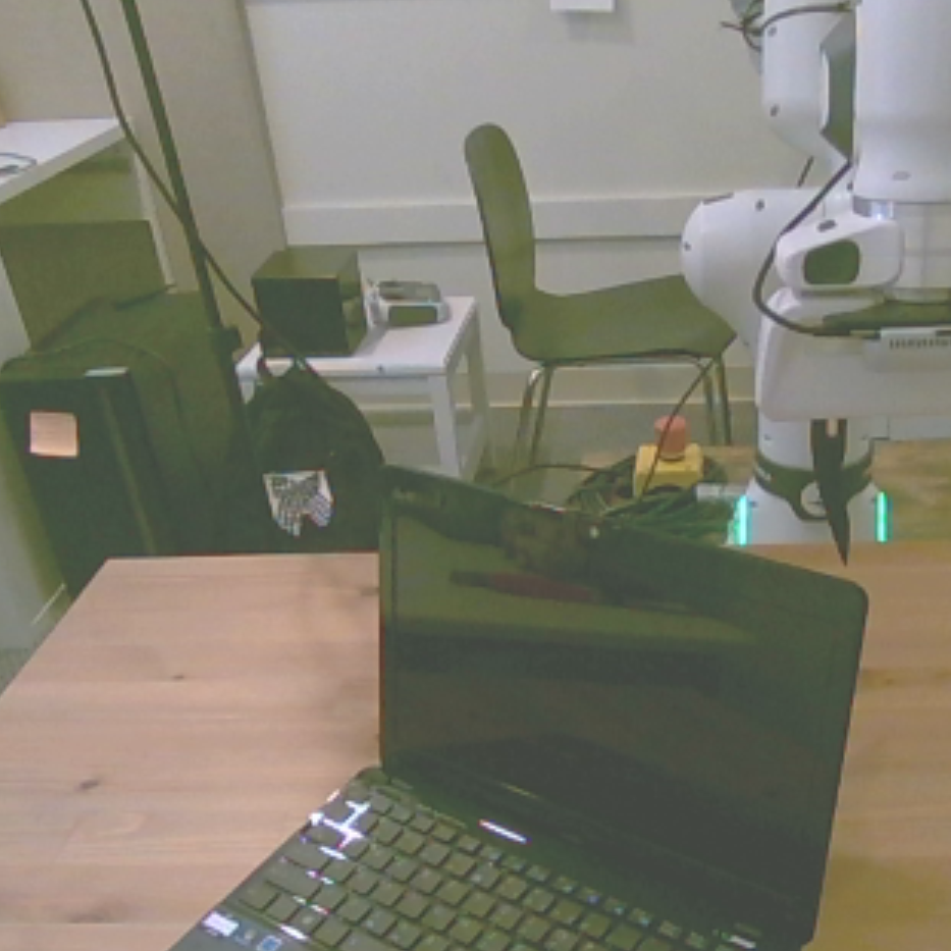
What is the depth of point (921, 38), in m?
0.60
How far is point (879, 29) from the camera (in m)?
0.61
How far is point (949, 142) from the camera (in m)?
0.62
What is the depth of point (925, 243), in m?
0.64
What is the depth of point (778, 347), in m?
0.69
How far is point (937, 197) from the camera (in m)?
0.63
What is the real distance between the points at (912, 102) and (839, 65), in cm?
7.6
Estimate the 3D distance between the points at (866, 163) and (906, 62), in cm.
5.7
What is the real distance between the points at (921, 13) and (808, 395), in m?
0.20
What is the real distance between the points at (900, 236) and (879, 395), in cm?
9.6
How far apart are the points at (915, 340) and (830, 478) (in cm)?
9.6
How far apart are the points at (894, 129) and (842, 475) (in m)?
0.20
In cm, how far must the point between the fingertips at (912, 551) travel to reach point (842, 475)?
7.5
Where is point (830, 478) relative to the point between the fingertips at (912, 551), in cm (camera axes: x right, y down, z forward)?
-5.8, -4.3, -3.2
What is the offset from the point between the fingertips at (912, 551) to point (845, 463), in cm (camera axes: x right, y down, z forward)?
-4.9, -5.1, -3.7
